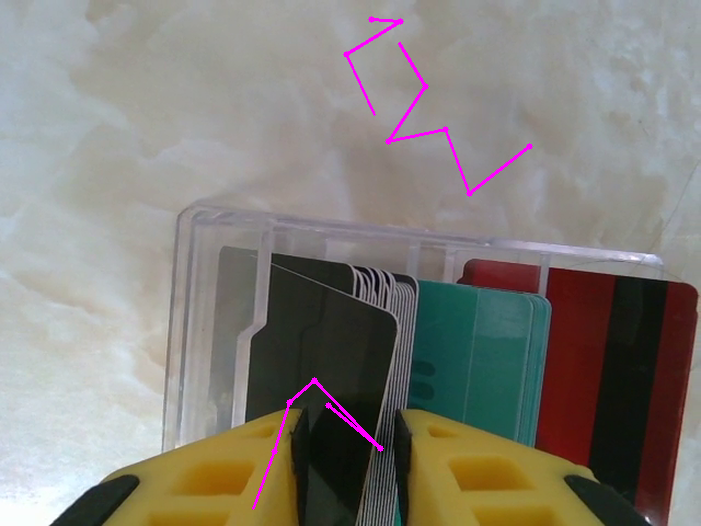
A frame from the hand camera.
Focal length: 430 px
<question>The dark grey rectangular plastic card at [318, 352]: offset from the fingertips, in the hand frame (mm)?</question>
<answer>8 millimetres to the left, 15 millimetres up, 8 millimetres forward</answer>
